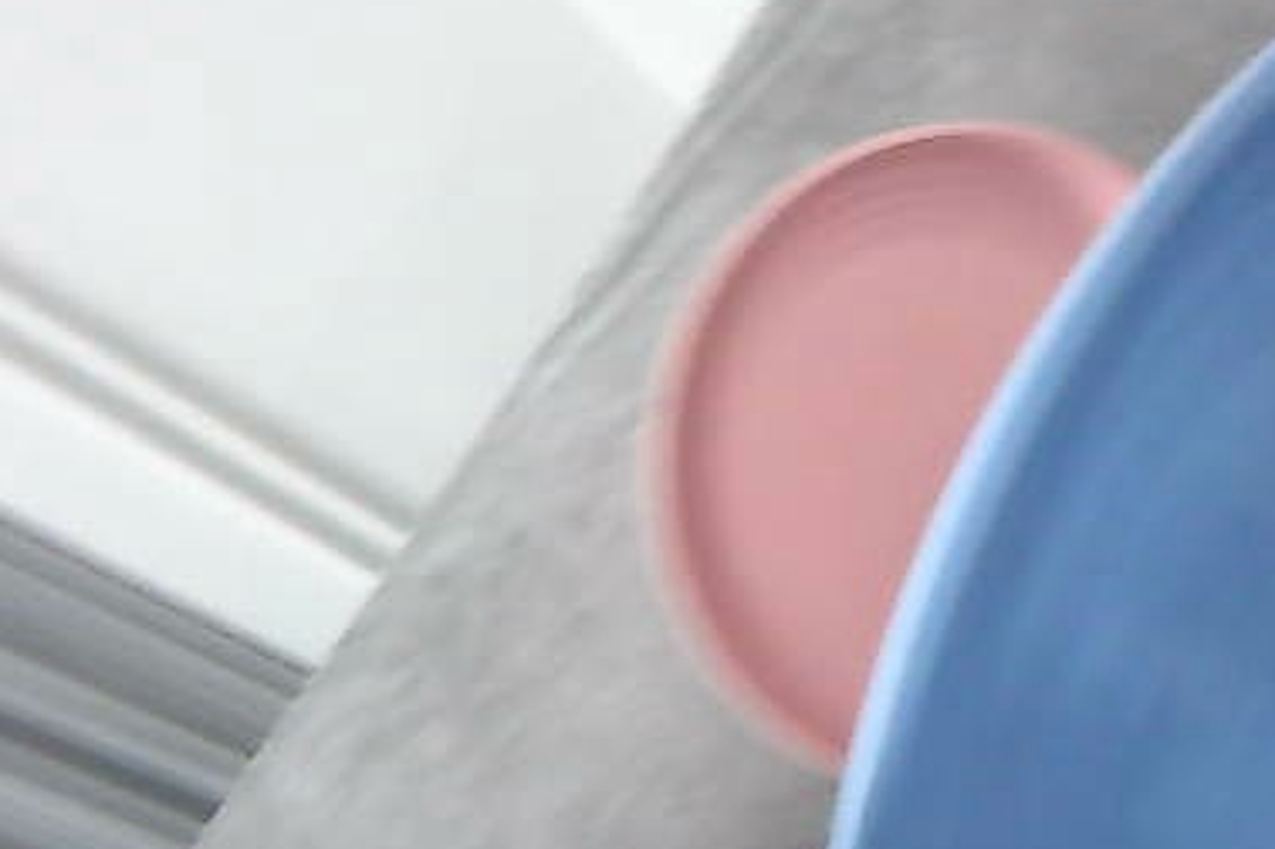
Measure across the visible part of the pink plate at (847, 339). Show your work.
Actual size ~ 16.7 cm
Edge pixels: (704, 653), (969, 128)
Size in the image = sqrt((969 - 704)**2 + (653 - 128)**2) = 588 px
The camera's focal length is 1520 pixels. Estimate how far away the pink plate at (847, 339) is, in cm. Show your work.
Depth = focal length * actual size / size in the image = 1520 * 16.7 / 588 = 43.2 cm
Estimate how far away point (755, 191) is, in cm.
82.4
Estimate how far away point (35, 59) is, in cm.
129.0
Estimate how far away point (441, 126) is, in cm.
148.8
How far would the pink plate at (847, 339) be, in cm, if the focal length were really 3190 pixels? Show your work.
Depth = focal length * actual size / size in the image = 3190 * 16.7 / 588 = 90.6 cm
